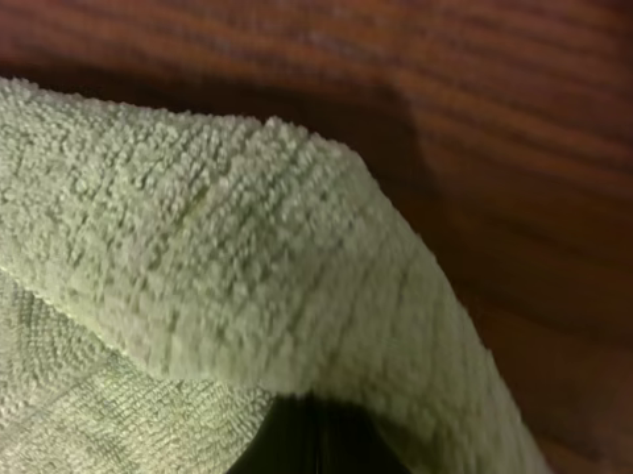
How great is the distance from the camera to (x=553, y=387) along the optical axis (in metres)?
0.10

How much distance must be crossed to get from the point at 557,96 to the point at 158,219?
8.8cm

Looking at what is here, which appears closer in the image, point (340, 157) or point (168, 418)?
point (340, 157)

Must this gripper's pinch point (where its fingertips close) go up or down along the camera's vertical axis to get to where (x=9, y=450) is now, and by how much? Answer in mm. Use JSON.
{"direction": "down", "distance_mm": 27}

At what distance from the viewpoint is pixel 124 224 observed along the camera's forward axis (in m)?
0.09

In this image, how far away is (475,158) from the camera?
95mm

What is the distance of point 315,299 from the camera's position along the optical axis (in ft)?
0.27

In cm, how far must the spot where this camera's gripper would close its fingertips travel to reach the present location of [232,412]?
2.1

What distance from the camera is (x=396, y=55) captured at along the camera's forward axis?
0.311ft

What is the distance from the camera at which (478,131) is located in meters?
0.09

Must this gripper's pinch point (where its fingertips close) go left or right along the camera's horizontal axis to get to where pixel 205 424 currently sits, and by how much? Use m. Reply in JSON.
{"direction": "left", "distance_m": 0.026}

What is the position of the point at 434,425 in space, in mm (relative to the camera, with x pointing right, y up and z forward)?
(23, -36, 82)

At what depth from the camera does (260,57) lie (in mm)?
99

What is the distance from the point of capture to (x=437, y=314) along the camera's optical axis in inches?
3.39

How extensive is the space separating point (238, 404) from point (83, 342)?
0.05 m

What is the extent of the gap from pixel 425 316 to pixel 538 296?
3.0 centimetres

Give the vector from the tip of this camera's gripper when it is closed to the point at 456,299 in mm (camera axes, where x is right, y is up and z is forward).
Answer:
(33, 20, 3)

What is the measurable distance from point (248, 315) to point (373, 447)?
36 millimetres

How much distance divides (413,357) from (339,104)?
5.7 centimetres

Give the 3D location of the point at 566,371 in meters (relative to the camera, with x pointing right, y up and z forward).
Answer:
(0.056, -0.030, 0.096)

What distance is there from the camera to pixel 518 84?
0.09 meters

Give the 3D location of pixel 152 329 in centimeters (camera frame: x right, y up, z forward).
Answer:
(-3.5, -2.0, 9.0)

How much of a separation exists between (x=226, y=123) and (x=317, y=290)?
0.04 metres
